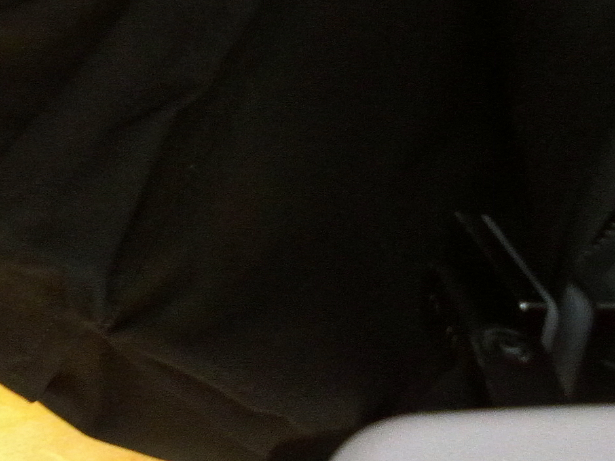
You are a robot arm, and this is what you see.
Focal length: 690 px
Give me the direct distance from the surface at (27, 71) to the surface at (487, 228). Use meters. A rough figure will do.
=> 0.15m
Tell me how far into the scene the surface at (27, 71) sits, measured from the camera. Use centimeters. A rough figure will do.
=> 21cm
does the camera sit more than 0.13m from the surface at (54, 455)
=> yes
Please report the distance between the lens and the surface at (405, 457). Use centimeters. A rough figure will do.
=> 8cm
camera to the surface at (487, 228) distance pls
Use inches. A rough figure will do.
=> 6in
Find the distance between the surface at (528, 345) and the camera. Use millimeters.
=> 121mm
